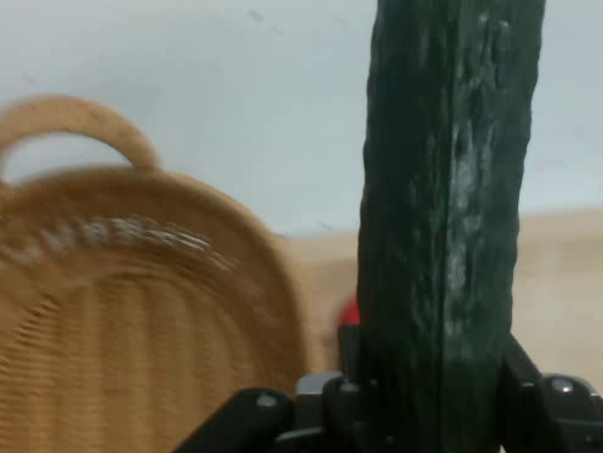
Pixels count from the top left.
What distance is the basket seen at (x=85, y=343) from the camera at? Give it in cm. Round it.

47 centimetres.

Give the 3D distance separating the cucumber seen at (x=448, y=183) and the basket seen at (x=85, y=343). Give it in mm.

382 millimetres.

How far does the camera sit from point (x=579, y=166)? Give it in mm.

506 millimetres.

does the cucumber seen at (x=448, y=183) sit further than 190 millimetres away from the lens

No.

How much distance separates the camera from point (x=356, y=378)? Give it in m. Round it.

0.14 metres.

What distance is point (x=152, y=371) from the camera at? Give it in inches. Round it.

18 inches.

